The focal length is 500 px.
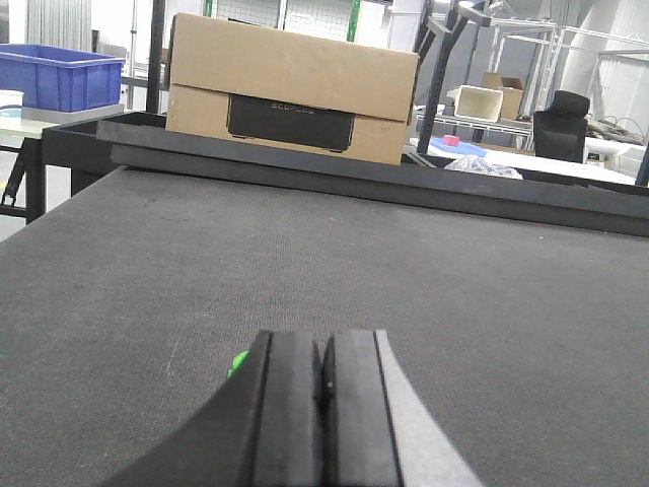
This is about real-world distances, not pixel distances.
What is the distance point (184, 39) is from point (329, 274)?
1.839 ft

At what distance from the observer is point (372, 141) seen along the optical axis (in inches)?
38.72

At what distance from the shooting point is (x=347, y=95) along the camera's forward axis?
3.138 ft

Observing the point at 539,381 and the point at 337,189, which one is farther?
the point at 337,189

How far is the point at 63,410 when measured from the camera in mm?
322

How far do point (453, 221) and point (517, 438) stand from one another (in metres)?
0.615

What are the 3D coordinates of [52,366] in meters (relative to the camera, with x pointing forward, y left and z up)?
(0.363, 0.186, -0.104)

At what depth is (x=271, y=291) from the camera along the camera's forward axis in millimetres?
528

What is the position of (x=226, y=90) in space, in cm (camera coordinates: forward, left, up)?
(93.5, 15.9, 24.4)

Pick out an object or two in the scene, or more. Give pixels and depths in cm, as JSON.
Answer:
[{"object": "belt", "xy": [425, 253], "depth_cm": 73.5}]

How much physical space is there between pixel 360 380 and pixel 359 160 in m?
0.883

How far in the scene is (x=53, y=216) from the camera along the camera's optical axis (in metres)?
0.657

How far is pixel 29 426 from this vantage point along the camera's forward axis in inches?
11.96

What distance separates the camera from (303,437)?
0.080 meters

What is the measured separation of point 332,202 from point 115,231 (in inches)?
16.36

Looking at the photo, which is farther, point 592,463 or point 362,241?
point 362,241

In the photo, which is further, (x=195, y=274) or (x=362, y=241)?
(x=362, y=241)

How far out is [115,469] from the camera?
283 millimetres
